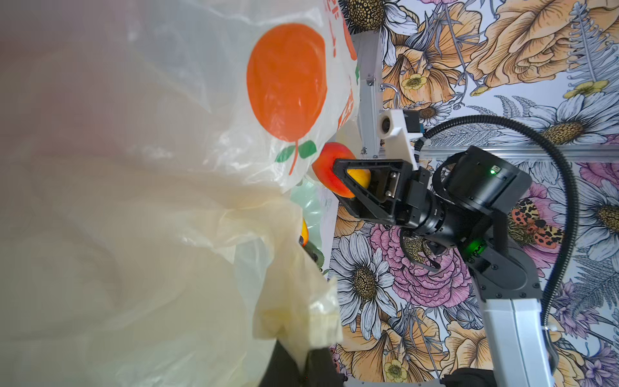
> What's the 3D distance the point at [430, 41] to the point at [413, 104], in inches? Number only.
8.1
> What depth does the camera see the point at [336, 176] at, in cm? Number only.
25.4
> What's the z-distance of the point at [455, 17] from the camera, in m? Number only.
0.479
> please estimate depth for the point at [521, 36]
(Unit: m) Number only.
0.489
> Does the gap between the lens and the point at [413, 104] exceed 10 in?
yes
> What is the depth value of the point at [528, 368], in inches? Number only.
10.0
